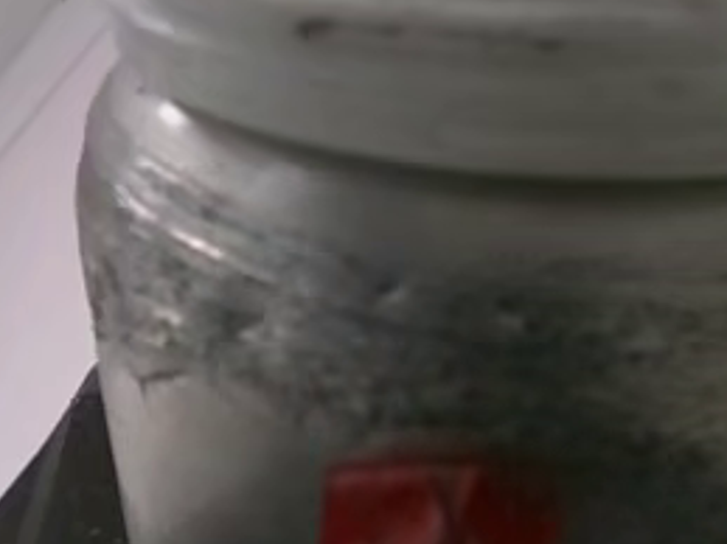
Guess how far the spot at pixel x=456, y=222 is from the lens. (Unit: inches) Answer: approximately 2.1 inches
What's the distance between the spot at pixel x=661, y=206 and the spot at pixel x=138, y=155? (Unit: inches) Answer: approximately 1.0 inches
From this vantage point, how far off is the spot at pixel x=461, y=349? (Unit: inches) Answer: approximately 2.1 inches
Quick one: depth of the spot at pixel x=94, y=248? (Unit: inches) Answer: approximately 2.4 inches
